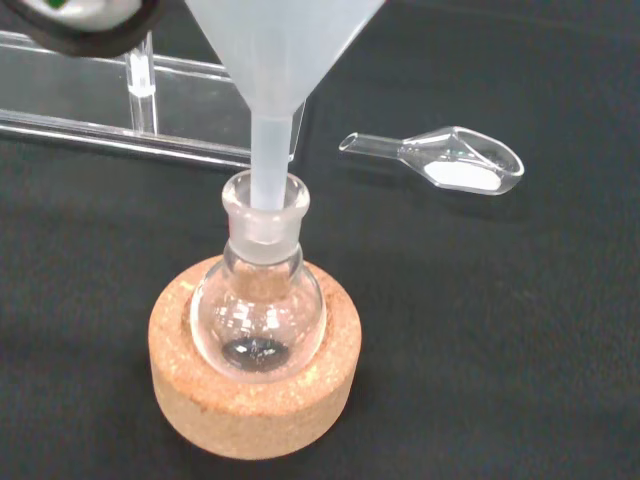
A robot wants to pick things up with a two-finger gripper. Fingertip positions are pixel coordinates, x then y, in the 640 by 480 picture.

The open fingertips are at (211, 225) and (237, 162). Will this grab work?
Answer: Yes

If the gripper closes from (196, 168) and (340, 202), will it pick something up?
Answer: Yes

